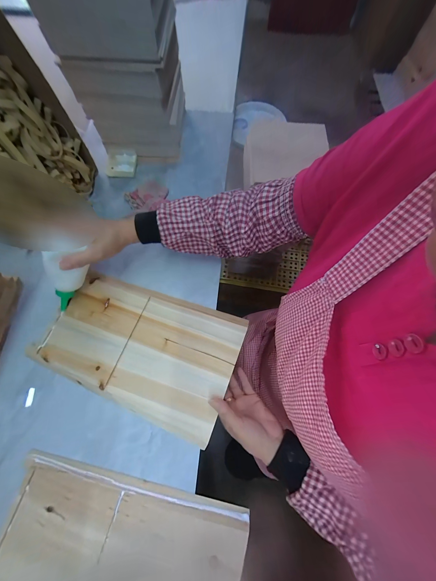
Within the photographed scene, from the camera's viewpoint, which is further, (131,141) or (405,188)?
(131,141)

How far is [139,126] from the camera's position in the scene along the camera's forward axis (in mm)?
481

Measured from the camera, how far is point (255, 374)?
48.4 cm

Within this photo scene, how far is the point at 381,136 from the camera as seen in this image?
0.579 ft

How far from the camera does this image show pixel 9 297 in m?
0.392

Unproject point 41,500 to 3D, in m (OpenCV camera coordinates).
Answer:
(-0.275, 0.328, 0.306)

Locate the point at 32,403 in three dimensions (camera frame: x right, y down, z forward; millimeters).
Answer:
(-337, 208, 364)

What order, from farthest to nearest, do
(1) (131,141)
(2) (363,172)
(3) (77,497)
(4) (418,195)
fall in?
(1) (131,141) > (3) (77,497) > (2) (363,172) > (4) (418,195)

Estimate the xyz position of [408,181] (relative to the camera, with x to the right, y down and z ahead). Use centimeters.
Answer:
(14.7, -8.4, 16.1)

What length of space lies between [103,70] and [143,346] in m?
0.519

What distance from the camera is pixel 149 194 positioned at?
0.477 metres

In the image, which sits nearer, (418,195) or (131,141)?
(418,195)

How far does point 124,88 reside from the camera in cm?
41.6

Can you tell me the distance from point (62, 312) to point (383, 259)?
499 mm

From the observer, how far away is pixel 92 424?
357 mm

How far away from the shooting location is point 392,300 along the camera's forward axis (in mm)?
165

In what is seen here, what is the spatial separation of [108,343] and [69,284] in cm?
12.5

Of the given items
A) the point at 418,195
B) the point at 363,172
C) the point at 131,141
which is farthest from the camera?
the point at 131,141

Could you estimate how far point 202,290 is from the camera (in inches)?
17.17

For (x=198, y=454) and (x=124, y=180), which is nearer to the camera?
(x=198, y=454)

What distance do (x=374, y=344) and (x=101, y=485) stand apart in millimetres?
437

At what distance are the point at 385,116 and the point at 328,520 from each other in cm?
45.9

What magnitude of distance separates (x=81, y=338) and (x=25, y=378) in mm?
125
